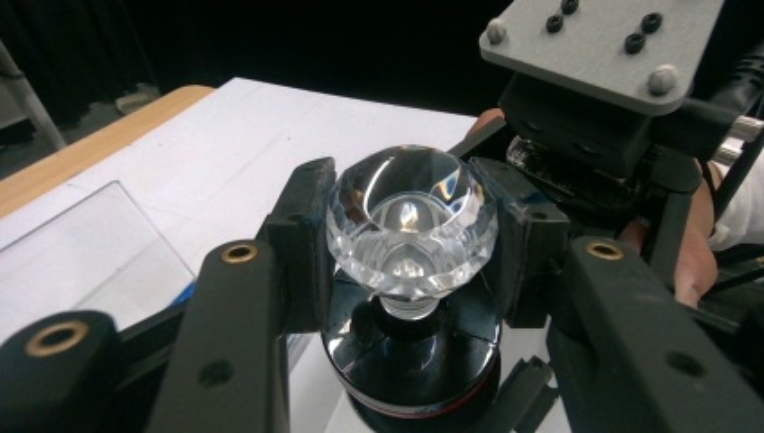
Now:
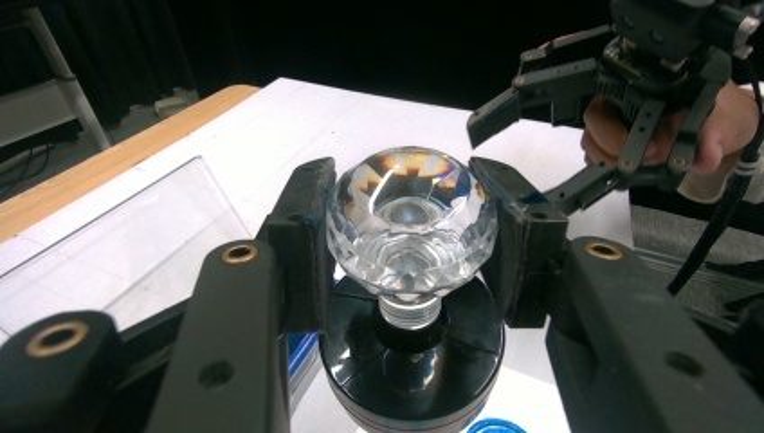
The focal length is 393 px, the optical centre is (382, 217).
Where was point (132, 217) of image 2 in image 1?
[30, 257]
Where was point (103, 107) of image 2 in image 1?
[59, 105]
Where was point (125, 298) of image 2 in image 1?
hidden
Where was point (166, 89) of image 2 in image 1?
[129, 85]
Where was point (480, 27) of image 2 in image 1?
[447, 21]
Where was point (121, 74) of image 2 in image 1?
[78, 70]
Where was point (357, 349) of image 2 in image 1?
moved
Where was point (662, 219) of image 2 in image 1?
hidden
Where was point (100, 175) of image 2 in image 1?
[28, 192]
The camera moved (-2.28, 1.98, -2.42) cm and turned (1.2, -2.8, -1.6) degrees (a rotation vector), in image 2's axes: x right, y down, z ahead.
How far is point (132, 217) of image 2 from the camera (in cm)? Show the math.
Same point in image 1: (30, 257)
Lens distortion: small
With the camera's turn undone = (30, 257) rotated by (-1.2, 2.8, 1.6) degrees = (61, 254)
Parallax in x = 61 - 132 = -71 px
Pixels from centre = 61 - 382 = -321 px
Depth = (focal length * move right - pixels from centre * move ahead) / parallax = (393 * (-2.28) - (-321) * (-2.42)) / (-71) = (-896.04 - 776.82) / (-71) = -1672.86 / (-71) = 23.6 cm
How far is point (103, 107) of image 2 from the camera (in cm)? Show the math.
Same point in image 1: (59, 105)
Lens distortion: small
With the camera's turn undone = (59, 105) rotated by (-1.2, 2.8, 1.6) degrees = (95, 110)
Parallax in x = 95 - 103 = -8 px, too small to triangulate
Depth ≈ 184.6 cm
